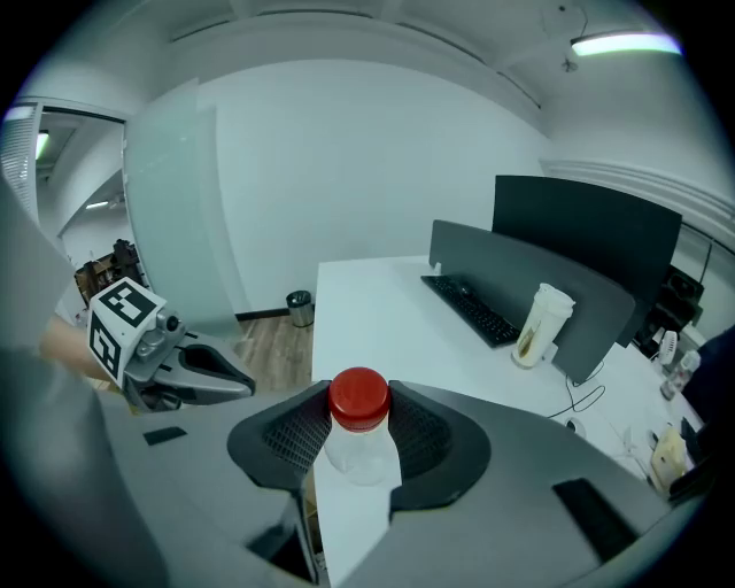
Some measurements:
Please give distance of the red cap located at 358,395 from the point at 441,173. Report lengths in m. 1.985 m.
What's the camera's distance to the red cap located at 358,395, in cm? 9.5 cm.
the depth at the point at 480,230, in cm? 53.0 cm.
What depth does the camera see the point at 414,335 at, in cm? 45.6 cm.
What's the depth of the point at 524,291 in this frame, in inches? 15.6 in.
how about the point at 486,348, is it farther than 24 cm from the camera Yep.
